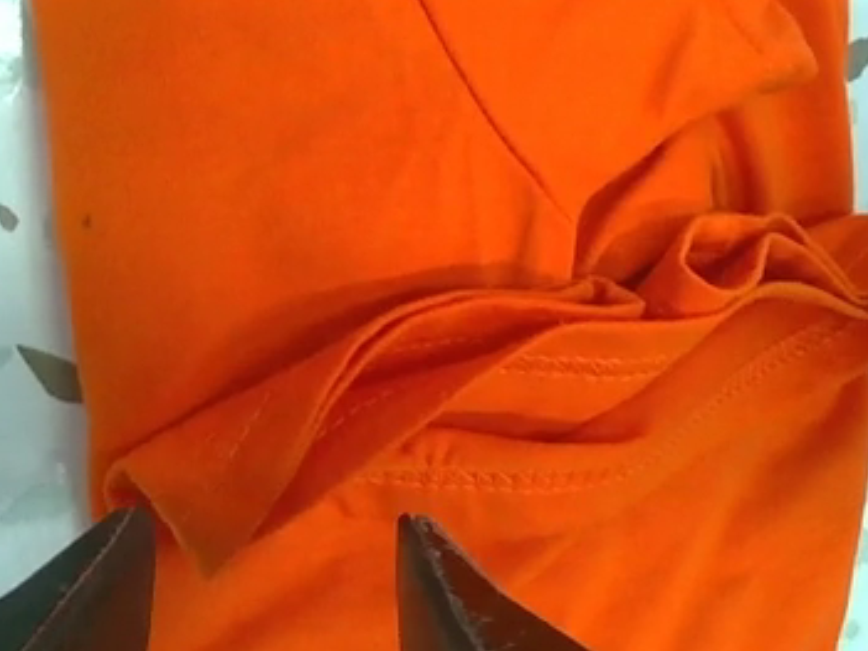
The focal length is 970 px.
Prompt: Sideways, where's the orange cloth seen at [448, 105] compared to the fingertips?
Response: 33 millimeters to the right

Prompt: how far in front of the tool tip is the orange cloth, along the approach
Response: 83 millimeters

